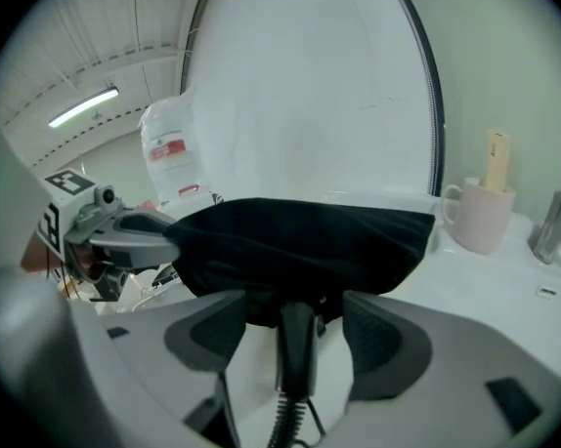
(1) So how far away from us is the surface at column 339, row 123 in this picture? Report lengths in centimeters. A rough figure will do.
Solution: Roughly 31 cm from the viewpoint.
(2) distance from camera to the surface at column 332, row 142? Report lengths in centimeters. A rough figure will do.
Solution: The camera is 35 cm from the surface at column 332, row 142.
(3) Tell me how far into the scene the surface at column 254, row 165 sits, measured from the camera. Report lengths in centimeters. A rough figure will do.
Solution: I'd estimate 76 cm.
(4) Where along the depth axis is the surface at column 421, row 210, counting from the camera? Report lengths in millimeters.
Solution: It's roughly 210 mm from the lens.
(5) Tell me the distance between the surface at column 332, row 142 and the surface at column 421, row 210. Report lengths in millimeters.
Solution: Estimated: 272 mm.
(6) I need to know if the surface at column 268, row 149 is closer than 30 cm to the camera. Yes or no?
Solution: no
